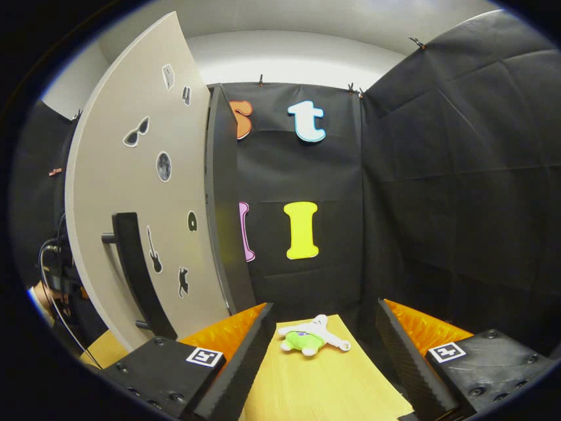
measured depth of the spot at (415, 284) (centimetres) ... 66.3
range to the spot at (413, 108) (centimetres) ... 60.1
range the spot at (180, 146) to the spot at (360, 172) (centimetres) ... 94.5
nearer of the spot at (200, 342) and the spot at (360, 172) ... spot at (200, 342)
